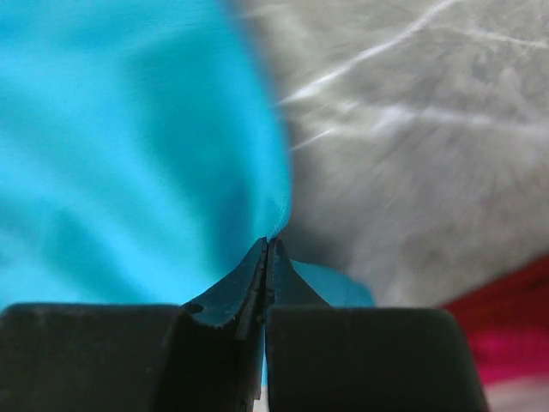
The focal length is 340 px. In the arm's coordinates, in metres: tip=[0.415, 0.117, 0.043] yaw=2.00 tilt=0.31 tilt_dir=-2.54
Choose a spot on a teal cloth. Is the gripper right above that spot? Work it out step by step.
Teal cloth: pixel (146, 167)
Going straight down, the gripper lands at: (272, 224)
Error right in the picture ≈ -0.058 m
Error up in the picture ≈ 0.028 m
Picture right, in the arm's axes = (cos(yaw), sin(yaw)) = (cos(2.00), sin(2.00)) = (-0.416, 0.909)
Picture up, in the arm's axes = (-sin(yaw), cos(yaw)) = (-0.909, -0.416)
Move = error right * picture right + error up * picture up = -0.058 * (-0.416, 0.909) + 0.028 * (-0.909, -0.416) = (-0.001, -0.064) m
New position = tip + move = (0.415, 0.117) + (-0.001, -0.064) = (0.414, 0.053) m
Length of the move = sqrt((-0.001)^2 + (-0.064)^2) = 0.064 m
Lined up (within 0.02 m)? 0.064 >= 0.02, so no
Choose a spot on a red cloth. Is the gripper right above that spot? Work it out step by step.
Red cloth: pixel (503, 317)
Going straight down, the gripper lands at: (272, 224)
Error right in the picture ≈ 0.118 m
Error up in the picture ≈ -0.044 m
Picture right, in the arm's axes = (cos(yaw), sin(yaw)) = (cos(2.00), sin(2.00)) = (-0.416, 0.909)
Picture up, in the arm's axes = (-sin(yaw), cos(yaw)) = (-0.909, -0.416)
Move = error right * picture right + error up * picture up = 0.118 * (-0.416, 0.909) + (-0.044) * (-0.909, -0.416) = (-0.009, 0.126) m
New position = tip + move = (0.415, 0.117) + (-0.009, 0.126) = (0.406, 0.243) m
Length of the move = sqrt((-0.009)^2 + 0.126^2) = 0.126 m
Lined up (within 0.02 m)? 0.126 >= 0.02, so no
